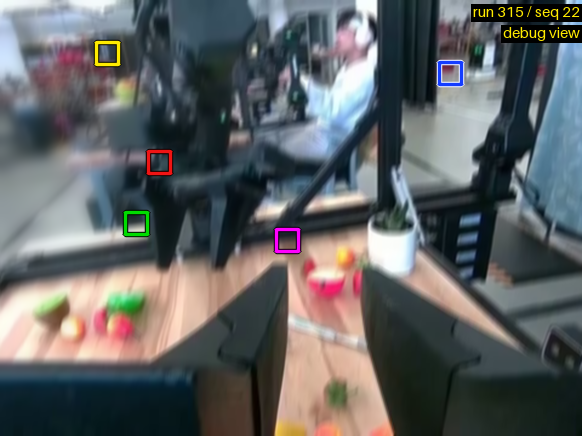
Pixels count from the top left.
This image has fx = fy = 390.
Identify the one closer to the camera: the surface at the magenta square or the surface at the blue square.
the surface at the magenta square
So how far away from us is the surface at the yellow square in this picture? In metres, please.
5.02 meters
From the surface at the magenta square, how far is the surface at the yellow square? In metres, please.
5.33 meters
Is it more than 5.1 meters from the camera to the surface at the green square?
no
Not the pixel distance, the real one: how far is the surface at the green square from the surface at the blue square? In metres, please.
4.73 meters
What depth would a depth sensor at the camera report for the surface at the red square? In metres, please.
0.35 meters
